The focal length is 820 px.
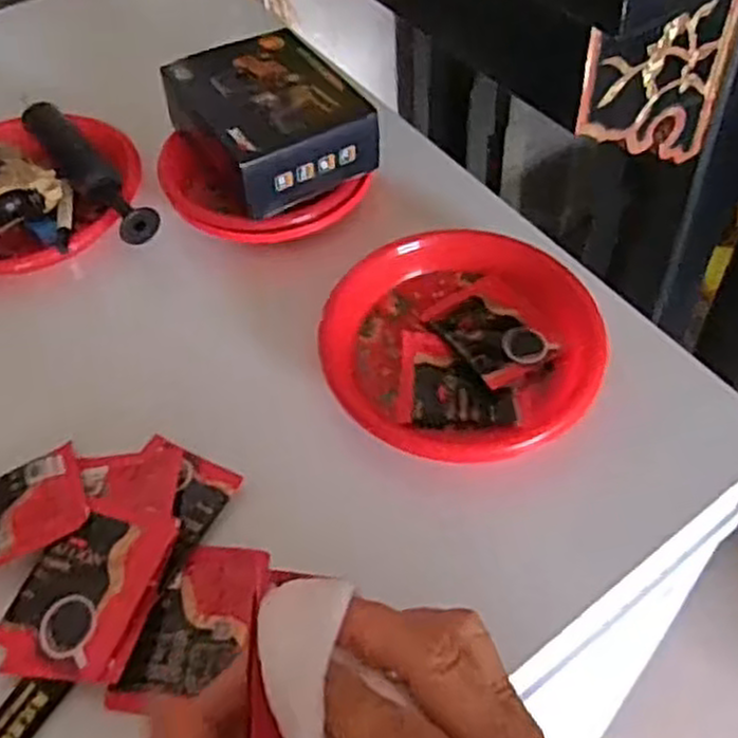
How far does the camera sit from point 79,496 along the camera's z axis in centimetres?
44.9

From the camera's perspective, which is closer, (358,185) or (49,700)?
(49,700)

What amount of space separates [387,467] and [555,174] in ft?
3.929

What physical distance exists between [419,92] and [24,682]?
0.963 m

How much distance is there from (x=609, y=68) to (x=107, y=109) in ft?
1.432

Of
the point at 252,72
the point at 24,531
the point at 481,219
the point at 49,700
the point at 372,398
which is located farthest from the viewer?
the point at 481,219

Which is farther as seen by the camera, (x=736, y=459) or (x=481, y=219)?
(x=481, y=219)

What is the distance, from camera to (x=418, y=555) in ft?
1.435

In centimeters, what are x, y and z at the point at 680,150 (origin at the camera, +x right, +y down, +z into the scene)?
(29.5, -20.7, 74.5)

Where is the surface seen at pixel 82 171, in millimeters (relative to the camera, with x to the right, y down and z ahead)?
(-211, -146, 598)

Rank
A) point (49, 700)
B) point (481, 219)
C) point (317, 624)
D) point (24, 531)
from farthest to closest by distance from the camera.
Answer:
point (481, 219) > point (24, 531) > point (49, 700) > point (317, 624)

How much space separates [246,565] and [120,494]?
7.8cm

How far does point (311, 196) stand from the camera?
1.793ft

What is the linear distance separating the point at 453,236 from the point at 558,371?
0.118 metres

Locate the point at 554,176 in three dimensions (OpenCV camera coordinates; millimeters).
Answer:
(355, -370, 1520)

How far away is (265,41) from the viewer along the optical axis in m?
0.572

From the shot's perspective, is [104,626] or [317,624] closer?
[317,624]

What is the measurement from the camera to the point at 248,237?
563mm

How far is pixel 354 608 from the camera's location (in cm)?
29.6

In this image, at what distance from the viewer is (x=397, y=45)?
1149 mm

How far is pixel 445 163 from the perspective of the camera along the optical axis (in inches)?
24.36

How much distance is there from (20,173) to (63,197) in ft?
0.111

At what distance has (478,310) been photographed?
0.519 meters
